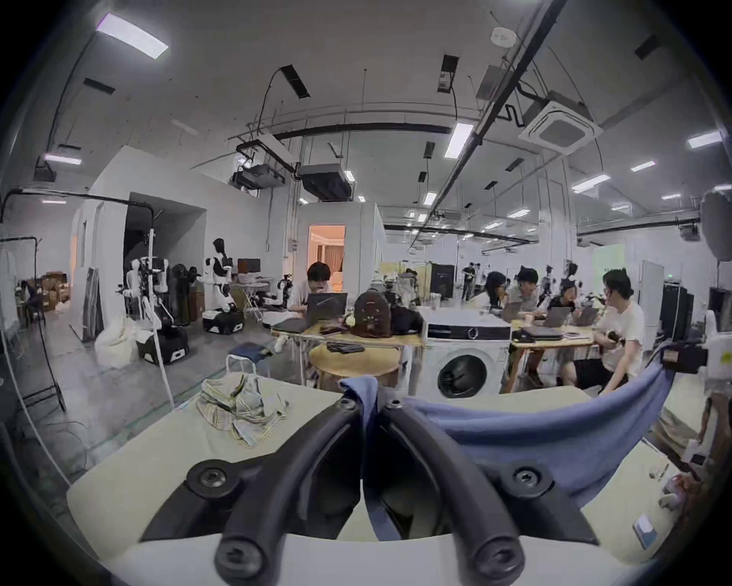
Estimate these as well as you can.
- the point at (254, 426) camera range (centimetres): 59
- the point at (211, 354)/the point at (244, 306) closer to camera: point at (211, 354)
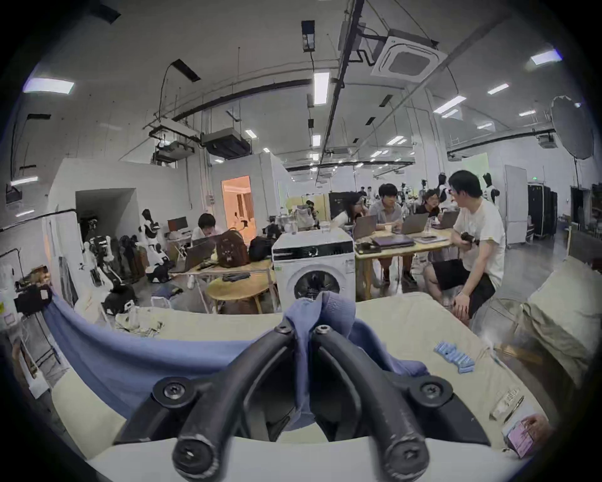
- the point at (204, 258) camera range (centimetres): 143
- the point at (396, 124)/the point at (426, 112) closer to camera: point at (426, 112)
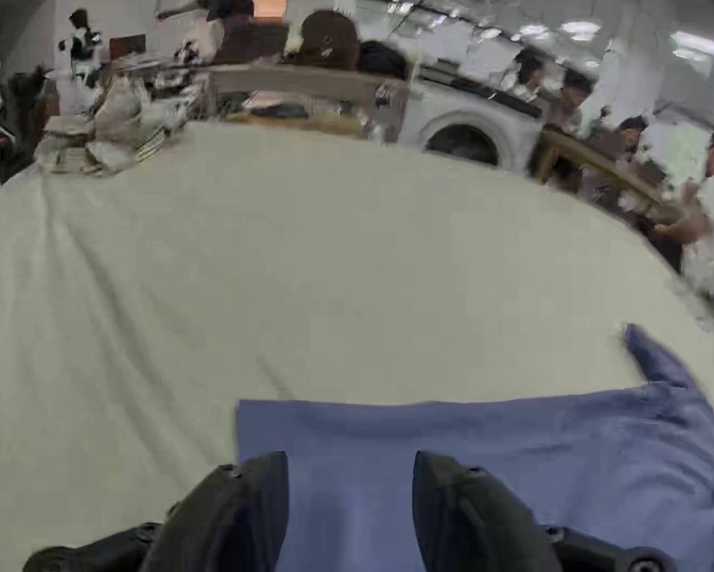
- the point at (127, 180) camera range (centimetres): 38
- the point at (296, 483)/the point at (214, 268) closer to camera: point at (296, 483)
